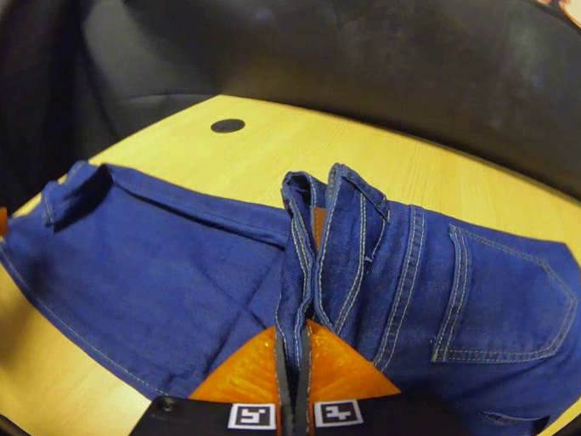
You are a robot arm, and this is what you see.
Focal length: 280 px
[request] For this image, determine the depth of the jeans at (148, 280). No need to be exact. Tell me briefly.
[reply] 20 cm, roughly.
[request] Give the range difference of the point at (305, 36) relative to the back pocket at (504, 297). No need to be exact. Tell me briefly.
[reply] Around 14 cm deeper.
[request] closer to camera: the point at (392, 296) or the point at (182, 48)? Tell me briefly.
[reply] Should be the point at (392, 296).
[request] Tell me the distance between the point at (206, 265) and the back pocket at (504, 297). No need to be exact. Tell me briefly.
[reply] My estimate is 26 cm.
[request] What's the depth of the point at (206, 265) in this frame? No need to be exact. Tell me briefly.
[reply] Its depth is about 21 cm.
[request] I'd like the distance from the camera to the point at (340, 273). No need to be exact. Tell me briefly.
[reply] 16 cm.
